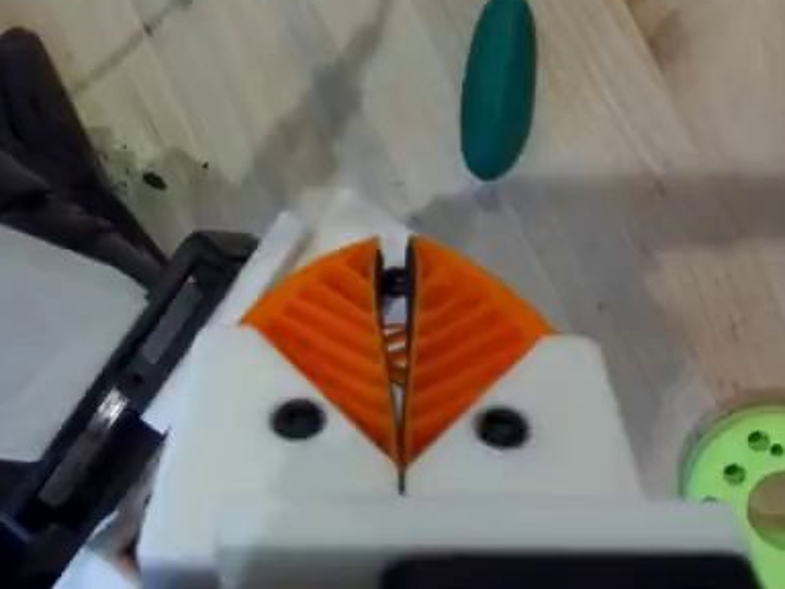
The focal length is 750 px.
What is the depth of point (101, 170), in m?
0.424
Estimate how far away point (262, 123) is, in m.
0.404
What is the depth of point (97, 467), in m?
0.219
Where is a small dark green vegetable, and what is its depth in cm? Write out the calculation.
Location: (501, 54)
Opposite edges: (465, 82), (534, 87)
Size in pixels = √((534 - 465)² + (87 - 82)²) = 69 px
Physical size ≈ 3.3 cm
Depth = focal length × physical size / size in pixels = 750 × 3.3 / 69 = 35.9 cm
